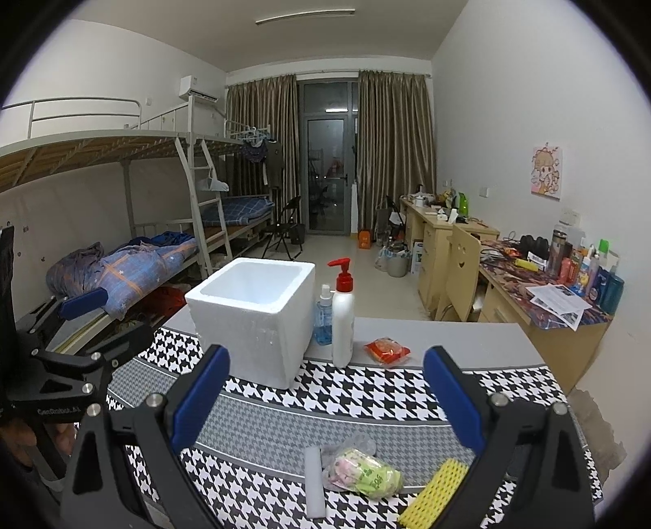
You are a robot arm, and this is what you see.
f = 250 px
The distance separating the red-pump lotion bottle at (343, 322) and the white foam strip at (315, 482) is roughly 0.249 metres.
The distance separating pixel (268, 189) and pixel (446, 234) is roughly 2.874 metres.
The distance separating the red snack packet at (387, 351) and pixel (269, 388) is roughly 0.221 metres.
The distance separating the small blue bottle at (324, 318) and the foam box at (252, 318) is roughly 0.178 metres.
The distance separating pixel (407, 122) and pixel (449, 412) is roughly 3.959 metres.
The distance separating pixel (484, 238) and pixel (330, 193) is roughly 2.710 metres.
